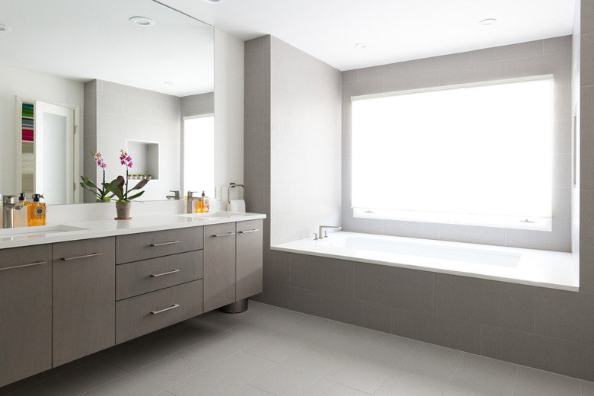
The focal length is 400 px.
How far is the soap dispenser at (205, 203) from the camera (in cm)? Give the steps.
Edge pixels: (204, 190), (205, 212)
Physical size ≈ 17.7 cm
Size in pixels = √((205 − 204)² + (212 − 190)²) = 22 px
Depth = focal length × physical size ÷ size in pixels = 400 × 17.7 ÷ 22 = 321.8 cm
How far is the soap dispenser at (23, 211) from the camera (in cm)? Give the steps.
Edge pixels: (22, 192), (19, 227)
Physical size ≈ 18.4 cm
Size in pixels = √((22 − 19)² + (227 − 192)²) = 35 px
Depth = focal length × physical size ÷ size in pixels = 400 × 18.4 ÷ 35 = 210.3 cm
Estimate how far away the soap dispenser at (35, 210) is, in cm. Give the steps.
Edge pixels: (36, 193), (36, 226)
Physical size ≈ 17.7 cm
Size in pixels = 226 − 193 = 33 px
Depth = focal length × physical size ÷ size in pixels = 400 × 17.7 ÷ 33 = 214.5 cm
